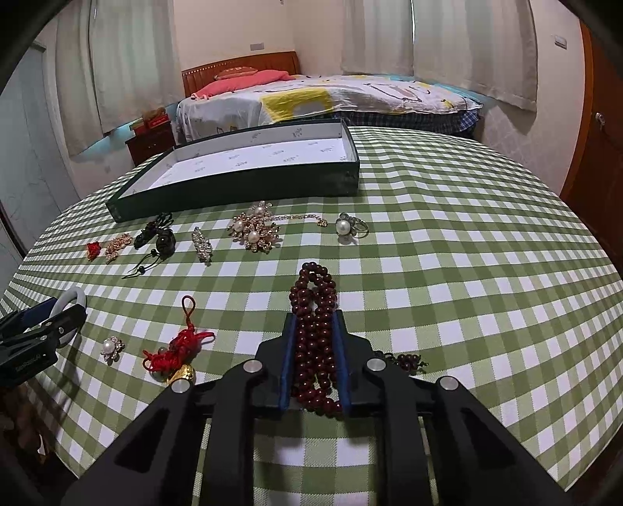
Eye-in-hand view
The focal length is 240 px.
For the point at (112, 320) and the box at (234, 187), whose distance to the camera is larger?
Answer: That's the box at (234, 187).
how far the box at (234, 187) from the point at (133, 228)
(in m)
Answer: Somewhere around 0.147 metres.
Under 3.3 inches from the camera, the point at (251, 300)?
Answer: No.
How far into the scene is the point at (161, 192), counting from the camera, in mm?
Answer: About 218 millimetres from the camera.
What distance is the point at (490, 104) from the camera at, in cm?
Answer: 95.5 centimetres from the camera.
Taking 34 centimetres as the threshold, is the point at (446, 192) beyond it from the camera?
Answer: No.
